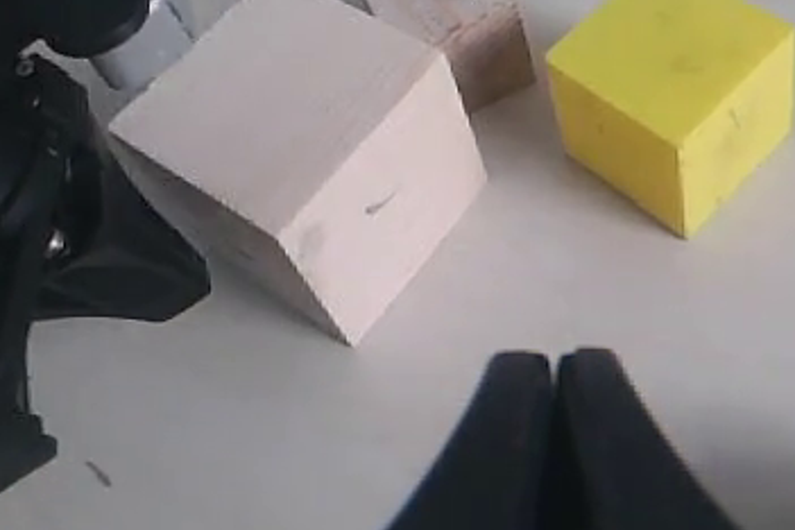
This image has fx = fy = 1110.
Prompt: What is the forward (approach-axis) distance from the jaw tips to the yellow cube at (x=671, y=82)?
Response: Roughly 24.0 cm ahead of the tips.

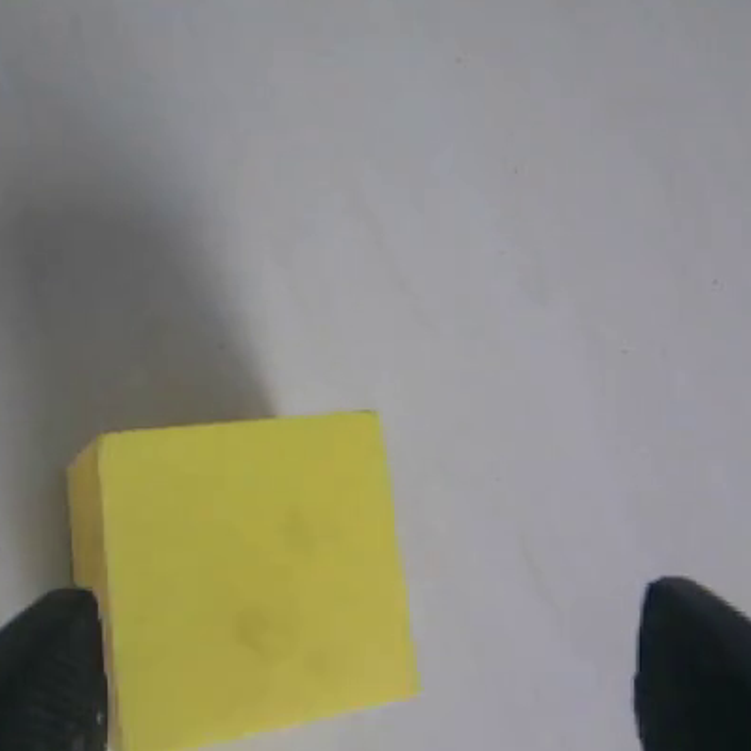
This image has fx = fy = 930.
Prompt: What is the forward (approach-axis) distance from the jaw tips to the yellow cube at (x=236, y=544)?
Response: Roughly 6.0 cm ahead of the tips.

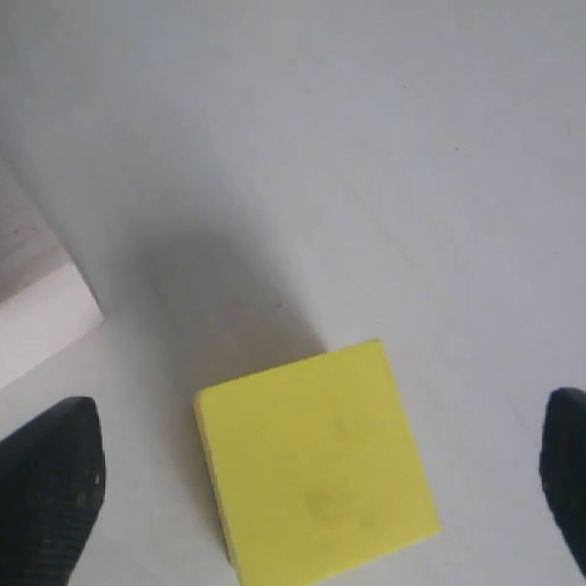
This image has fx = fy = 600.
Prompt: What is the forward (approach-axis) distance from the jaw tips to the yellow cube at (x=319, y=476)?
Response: Roughly 4.3 cm ahead of the tips.

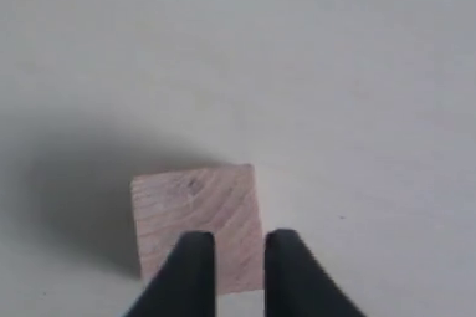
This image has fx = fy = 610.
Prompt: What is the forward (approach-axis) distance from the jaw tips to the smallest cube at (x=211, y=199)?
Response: Roughly 6.4 cm ahead of the tips.

